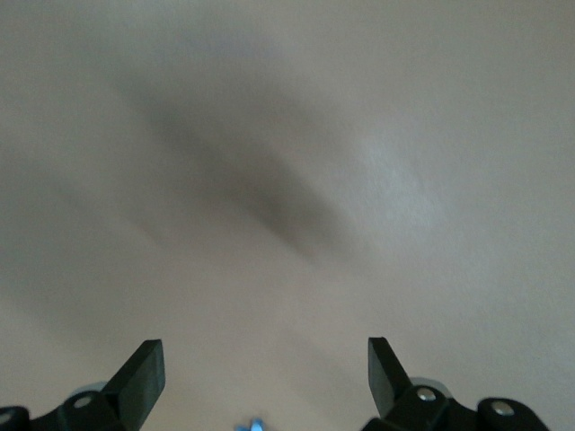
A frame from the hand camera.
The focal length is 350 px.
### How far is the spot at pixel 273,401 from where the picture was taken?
Approximately 281 millimetres.

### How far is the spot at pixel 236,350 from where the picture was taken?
Approximately 273 millimetres.

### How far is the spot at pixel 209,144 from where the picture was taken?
Approximately 241 millimetres.

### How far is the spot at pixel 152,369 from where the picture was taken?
Approximately 136 millimetres.

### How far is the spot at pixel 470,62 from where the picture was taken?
Approximately 221 millimetres.

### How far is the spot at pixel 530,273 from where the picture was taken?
Approximately 247 millimetres.

